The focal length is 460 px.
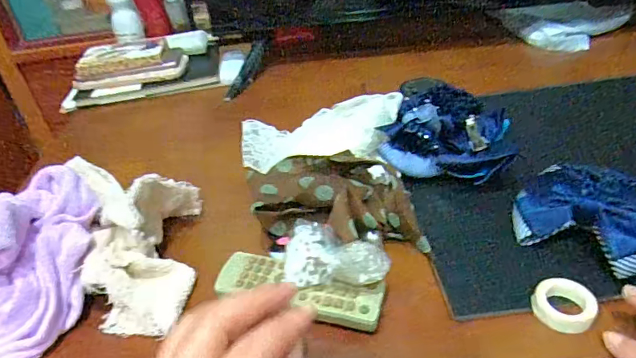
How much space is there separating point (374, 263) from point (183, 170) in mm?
452

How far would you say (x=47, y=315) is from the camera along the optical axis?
0.33 meters

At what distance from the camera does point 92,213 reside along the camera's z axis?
14.45 inches

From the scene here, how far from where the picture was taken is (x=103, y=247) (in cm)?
35.0

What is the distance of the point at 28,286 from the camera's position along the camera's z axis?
31.7 cm

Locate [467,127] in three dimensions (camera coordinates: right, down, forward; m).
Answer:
(0.150, -0.052, 0.461)

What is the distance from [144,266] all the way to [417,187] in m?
0.25

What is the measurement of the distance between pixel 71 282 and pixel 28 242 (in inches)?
1.65

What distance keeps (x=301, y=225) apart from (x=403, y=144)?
145 mm

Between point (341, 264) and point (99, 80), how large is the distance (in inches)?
20.61

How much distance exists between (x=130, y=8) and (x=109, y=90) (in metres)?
0.20

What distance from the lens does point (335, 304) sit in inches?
12.45

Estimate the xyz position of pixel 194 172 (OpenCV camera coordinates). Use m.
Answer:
(-0.187, -0.009, 0.697)

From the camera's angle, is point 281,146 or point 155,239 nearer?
point 155,239

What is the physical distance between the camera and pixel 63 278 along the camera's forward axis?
33.7cm

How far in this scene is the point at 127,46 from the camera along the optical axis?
71.6 cm

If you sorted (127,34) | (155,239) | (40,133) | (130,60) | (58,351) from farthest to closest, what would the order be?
1. (40,133)
2. (127,34)
3. (130,60)
4. (155,239)
5. (58,351)

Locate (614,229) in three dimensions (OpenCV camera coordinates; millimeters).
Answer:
(209, 35, 325)

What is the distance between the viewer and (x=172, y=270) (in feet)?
1.17

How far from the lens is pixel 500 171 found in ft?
1.32

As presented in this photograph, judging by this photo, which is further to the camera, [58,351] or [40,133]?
[40,133]

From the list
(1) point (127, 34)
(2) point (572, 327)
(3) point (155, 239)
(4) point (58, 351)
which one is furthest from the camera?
(1) point (127, 34)

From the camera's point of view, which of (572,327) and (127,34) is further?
(127,34)
